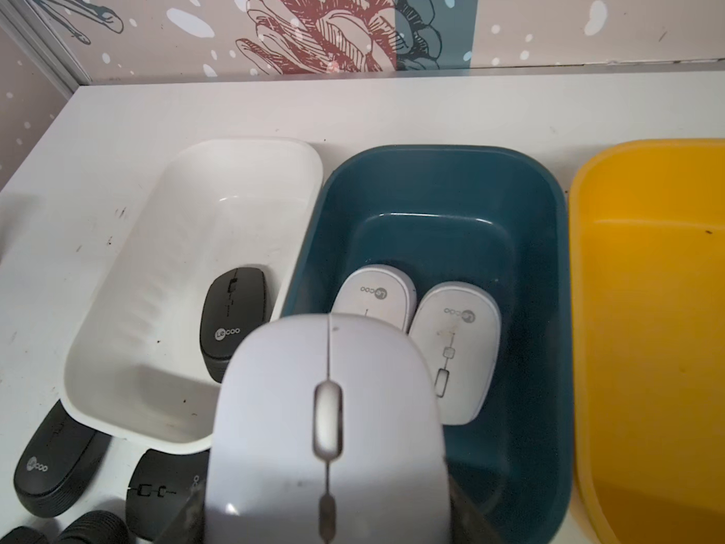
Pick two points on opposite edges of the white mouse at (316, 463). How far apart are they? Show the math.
True span ≈ 5.4 cm
Opposite edges: (209, 464), (444, 462)
Span in the image = √((444 − 209)² + (464 − 462)²) = 235 px
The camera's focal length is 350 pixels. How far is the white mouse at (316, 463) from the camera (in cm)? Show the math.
Distance from the camera = focal length × true span / span in the image = 350 × 5.4 / 235 = 8.0 cm
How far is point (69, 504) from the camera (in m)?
0.269
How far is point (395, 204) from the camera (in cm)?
31.0
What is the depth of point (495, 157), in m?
0.252
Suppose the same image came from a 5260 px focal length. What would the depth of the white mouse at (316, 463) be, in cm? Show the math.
Distance from the camera = focal length × true span / span in the image = 5260 × 5.4 / 235 = 120.9 cm
